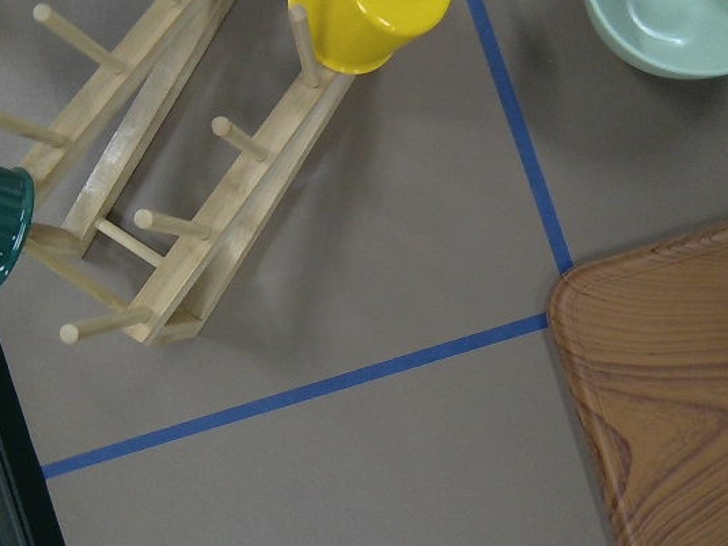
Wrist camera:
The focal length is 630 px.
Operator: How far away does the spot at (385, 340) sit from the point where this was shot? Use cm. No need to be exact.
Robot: That's 43 cm.
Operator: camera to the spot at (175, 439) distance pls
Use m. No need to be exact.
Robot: Roughly 0.44 m.
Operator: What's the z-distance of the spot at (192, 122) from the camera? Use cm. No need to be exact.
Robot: The camera is 44 cm from the spot at (192, 122).
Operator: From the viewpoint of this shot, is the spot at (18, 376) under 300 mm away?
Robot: nope
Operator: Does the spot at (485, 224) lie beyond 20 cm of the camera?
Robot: yep
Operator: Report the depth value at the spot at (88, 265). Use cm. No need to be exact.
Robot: I'd estimate 45 cm.
